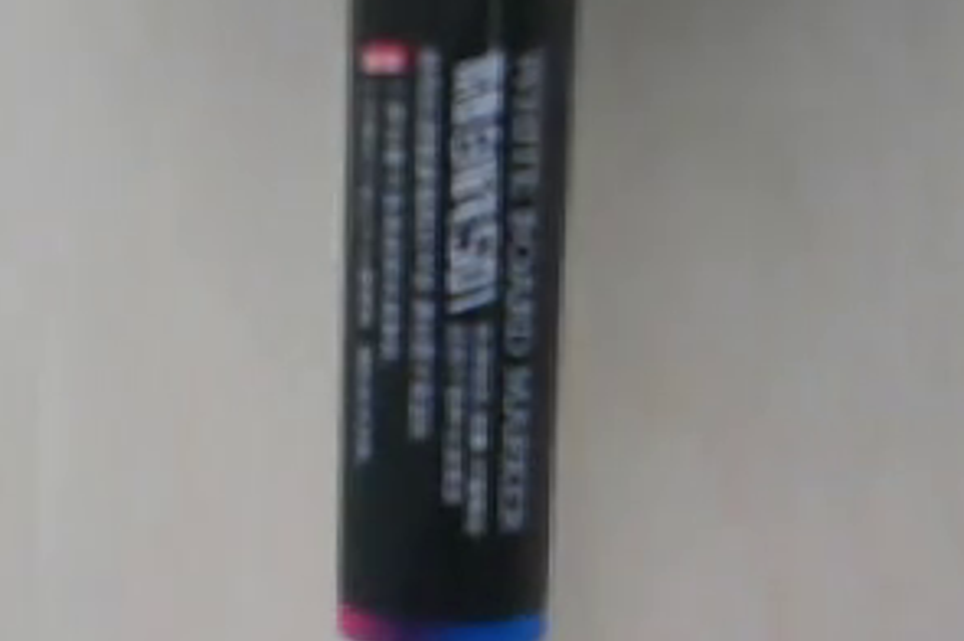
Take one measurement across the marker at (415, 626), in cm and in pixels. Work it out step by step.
Actual span ≈ 1.3 cm
Endpoints: (342, 625), (544, 629)
Span in the image = √((544 − 342)² + (629 − 625)²) = 202 px
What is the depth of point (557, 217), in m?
0.095
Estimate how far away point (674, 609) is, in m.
0.140
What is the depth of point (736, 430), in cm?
13.2
